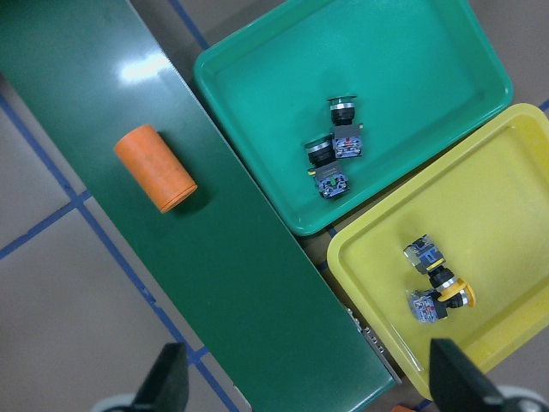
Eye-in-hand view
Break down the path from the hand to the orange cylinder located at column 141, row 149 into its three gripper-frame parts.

14.5 centimetres left, 8.7 centimetres up and 24.4 centimetres forward in the gripper frame.

